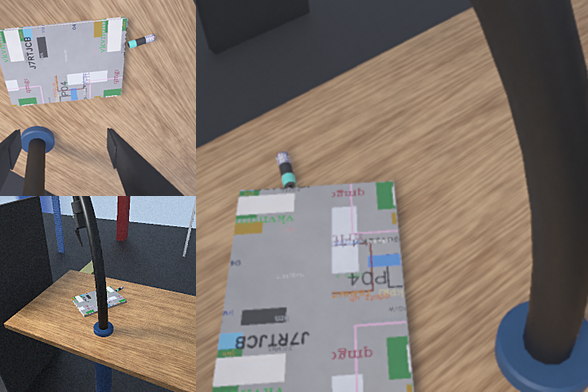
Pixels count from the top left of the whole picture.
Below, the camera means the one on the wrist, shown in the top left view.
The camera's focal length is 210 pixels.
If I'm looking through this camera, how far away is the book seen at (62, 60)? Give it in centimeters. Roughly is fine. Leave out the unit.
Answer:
41
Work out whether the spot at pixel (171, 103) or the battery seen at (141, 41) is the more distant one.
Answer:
spot at pixel (171, 103)
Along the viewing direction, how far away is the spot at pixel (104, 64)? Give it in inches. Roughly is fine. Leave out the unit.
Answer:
17
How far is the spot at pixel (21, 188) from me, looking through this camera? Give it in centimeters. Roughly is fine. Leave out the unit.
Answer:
196
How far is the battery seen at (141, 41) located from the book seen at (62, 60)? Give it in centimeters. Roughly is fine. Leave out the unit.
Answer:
16
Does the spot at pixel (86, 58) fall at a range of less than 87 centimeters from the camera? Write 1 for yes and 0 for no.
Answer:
1
